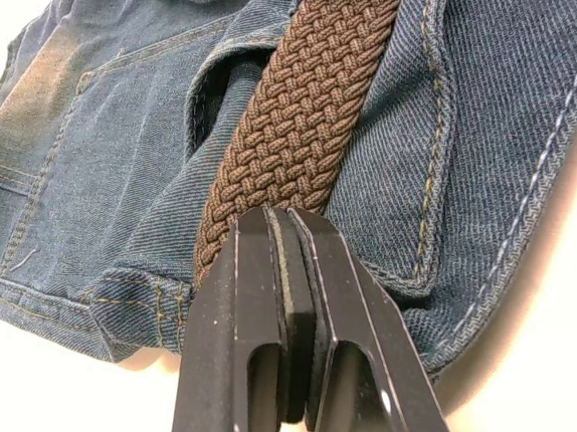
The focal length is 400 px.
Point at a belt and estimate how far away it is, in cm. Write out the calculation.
Pixel: (293, 122)
Edge pixels: (247, 107), (346, 147)
Apparent span = sqrt((346 - 247)^2 + (147 - 107)^2) = 107 px
Real span ≈ 2.6 cm
Distance from the camera = focal length * real span / apparent span = 400 * 2.6 / 107 = 9.7 cm
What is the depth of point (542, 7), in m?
0.09
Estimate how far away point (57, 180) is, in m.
0.20
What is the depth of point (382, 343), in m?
0.05
